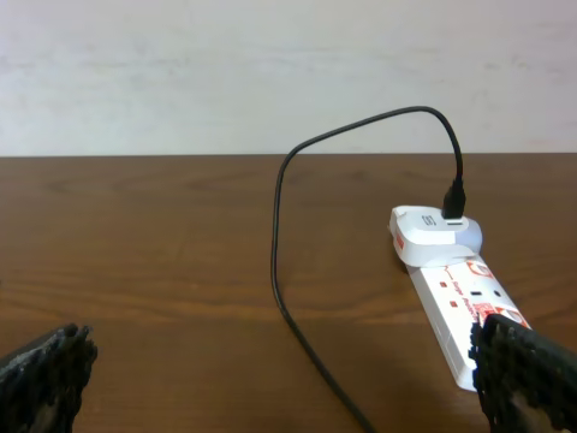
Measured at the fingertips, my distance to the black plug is 29 centimeters.
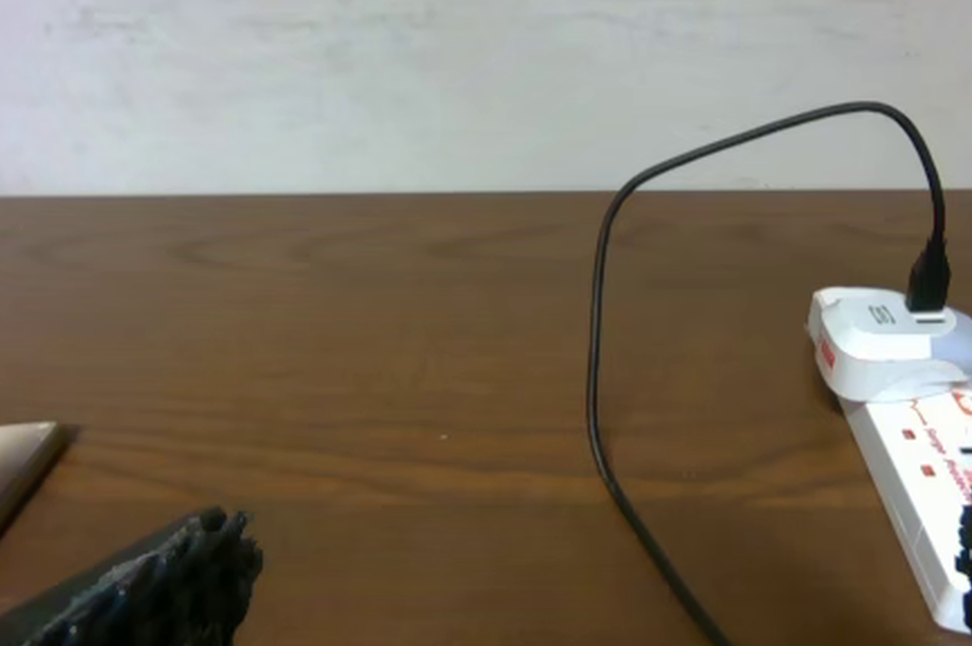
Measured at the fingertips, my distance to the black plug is 29 centimeters.
